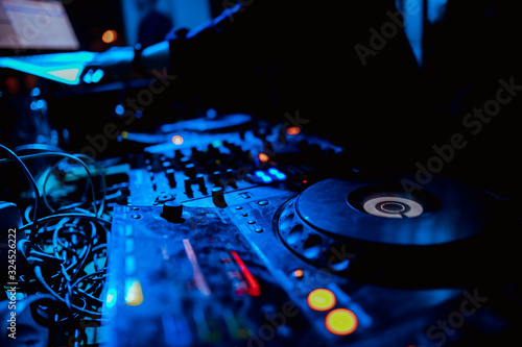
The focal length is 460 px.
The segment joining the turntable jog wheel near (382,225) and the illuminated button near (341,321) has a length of 109 mm.
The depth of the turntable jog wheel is 418 mm.
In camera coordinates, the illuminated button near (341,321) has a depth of 344 mm.
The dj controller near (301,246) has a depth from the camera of 427 mm.
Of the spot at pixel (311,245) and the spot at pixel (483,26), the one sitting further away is the spot at pixel (483,26).
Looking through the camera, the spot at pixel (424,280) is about 373 mm away.
